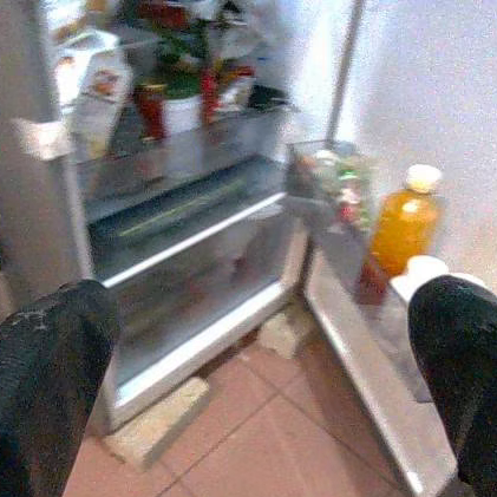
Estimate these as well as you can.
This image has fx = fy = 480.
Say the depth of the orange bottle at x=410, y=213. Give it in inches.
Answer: The orange bottle at x=410, y=213 sits about 20.9 in away.
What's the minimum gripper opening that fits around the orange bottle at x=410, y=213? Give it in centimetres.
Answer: 6.1 cm wide.
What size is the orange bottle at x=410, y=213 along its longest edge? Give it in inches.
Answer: Somewhere around 5.2 in.
